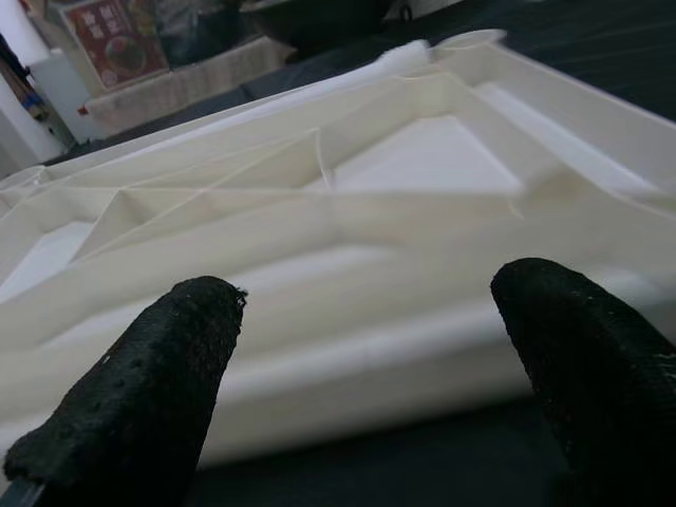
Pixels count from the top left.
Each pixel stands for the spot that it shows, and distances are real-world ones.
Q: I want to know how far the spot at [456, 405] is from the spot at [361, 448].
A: It's about 0.032 m.
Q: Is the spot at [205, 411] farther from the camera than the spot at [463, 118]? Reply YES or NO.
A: NO
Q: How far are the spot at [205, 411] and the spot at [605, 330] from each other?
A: Straight line: 0.069 m.
